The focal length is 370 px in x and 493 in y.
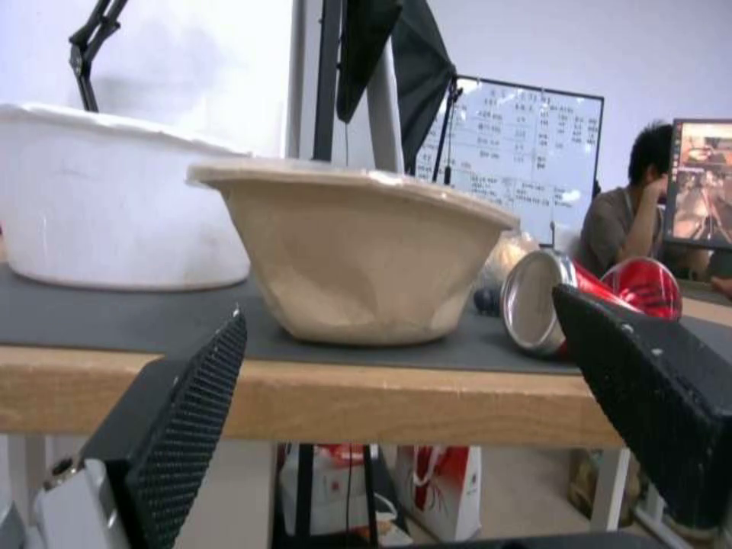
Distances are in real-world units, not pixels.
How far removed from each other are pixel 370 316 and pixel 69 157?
0.209 metres

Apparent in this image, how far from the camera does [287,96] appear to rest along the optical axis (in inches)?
29.45

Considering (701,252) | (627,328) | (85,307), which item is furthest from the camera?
(701,252)

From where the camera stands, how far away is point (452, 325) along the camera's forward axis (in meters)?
0.230

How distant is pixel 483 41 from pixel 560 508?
227.6 cm

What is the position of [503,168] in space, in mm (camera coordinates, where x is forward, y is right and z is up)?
(2672, 1003, 625)

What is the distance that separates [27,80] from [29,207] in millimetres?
638

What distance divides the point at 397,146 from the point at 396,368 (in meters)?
1.120

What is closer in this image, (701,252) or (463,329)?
(463,329)

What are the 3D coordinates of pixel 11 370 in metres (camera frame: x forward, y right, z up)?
(0.147, -0.142, -0.026)

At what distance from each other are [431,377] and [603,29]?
3381 mm

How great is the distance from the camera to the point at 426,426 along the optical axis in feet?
0.559

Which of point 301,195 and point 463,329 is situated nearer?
point 301,195

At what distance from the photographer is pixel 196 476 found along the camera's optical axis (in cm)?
8.8

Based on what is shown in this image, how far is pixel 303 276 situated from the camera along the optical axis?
181 millimetres

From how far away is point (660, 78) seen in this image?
2.773m

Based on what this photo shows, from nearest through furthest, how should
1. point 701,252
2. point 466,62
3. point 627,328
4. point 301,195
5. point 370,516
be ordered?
point 627,328
point 301,195
point 370,516
point 701,252
point 466,62

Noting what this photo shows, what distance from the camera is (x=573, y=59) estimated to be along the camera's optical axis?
2691 mm

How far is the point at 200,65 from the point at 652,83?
3.346 metres

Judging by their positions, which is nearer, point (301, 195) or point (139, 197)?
point (301, 195)

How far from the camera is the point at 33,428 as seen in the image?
0.147 m

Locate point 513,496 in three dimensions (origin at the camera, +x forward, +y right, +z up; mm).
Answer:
(1529, 615, -659)

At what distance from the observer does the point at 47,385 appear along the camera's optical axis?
14.8 centimetres
